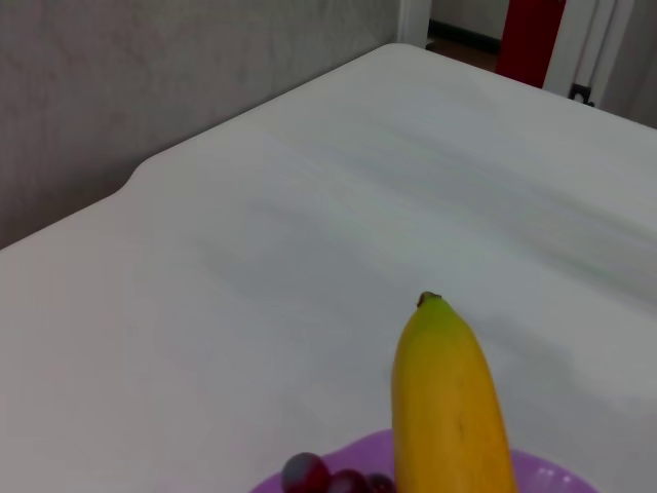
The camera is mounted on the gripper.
Operator: Compute the depth of the spot at pixel <77, 107> in camera coordinates.
Robot: around 48.9 centimetres
Operator: Between the spot at pixel <305, 139> and the spot at pixel <631, 393>, which is at greater depth?
Robot: the spot at pixel <305, 139>
Operator: Find the distance between the spot at pixel <586, 380> and the camera.
Robot: around 39.5 centimetres
Operator: Of the spot at pixel <575, 48> and the spot at pixel <588, 374>, which sits deeper in the scene?
Robot: the spot at pixel <575, 48>
Operator: Please determine how far apart the spot at pixel <586, 380> and the spot at pixel <501, 274> are.
Robot: around 10.0 centimetres
